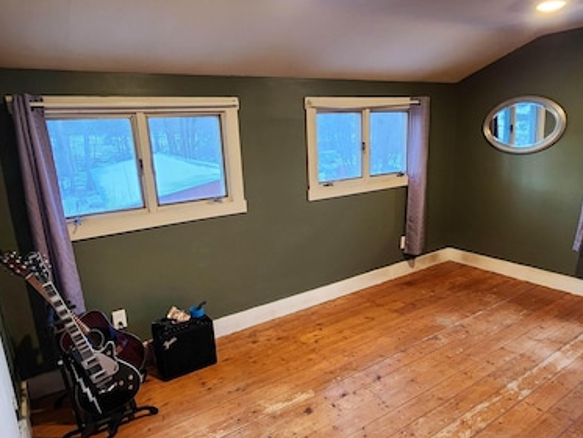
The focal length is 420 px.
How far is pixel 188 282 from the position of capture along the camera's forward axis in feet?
10.2

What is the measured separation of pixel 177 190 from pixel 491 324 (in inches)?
102

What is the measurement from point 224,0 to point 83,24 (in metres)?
0.69

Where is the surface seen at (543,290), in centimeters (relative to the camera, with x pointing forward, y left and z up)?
(375, -232, -66)

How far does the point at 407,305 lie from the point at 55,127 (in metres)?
2.93

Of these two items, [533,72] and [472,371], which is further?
[533,72]

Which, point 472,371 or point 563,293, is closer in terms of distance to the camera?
point 472,371

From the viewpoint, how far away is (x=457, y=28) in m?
2.95

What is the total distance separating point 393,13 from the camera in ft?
8.27

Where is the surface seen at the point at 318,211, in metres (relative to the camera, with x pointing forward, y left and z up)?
(3.66, -0.24, 0.05)

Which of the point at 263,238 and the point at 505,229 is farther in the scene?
the point at 505,229

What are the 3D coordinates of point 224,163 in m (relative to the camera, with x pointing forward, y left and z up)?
(3.17, 0.49, 0.40)

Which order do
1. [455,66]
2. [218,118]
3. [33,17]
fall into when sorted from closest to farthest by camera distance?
1. [33,17]
2. [218,118]
3. [455,66]

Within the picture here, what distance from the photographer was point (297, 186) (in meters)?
3.50

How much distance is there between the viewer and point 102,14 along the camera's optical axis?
208cm

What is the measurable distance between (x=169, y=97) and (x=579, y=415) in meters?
3.05

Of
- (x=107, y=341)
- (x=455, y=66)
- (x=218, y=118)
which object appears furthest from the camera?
(x=455, y=66)

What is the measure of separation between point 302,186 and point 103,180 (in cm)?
149

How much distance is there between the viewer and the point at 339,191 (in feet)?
12.3

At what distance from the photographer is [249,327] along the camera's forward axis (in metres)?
3.40

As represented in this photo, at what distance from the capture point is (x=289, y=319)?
11.5 feet

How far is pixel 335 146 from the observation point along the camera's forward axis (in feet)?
12.3

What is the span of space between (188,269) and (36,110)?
1349 millimetres
